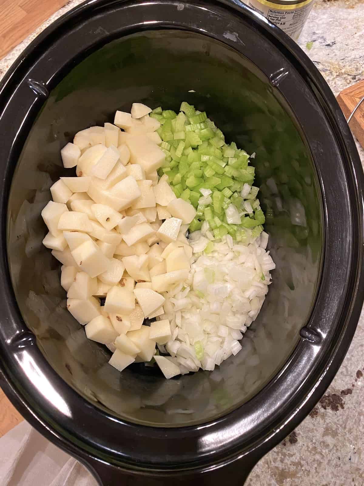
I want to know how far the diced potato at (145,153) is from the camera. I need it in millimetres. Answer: 405
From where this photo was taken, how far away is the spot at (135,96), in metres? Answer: 0.414
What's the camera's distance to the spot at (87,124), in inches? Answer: 16.1
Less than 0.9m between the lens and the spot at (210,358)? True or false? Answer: True
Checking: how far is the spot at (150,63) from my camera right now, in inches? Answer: 15.2
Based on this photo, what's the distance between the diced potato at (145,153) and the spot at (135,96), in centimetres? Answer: 5.3
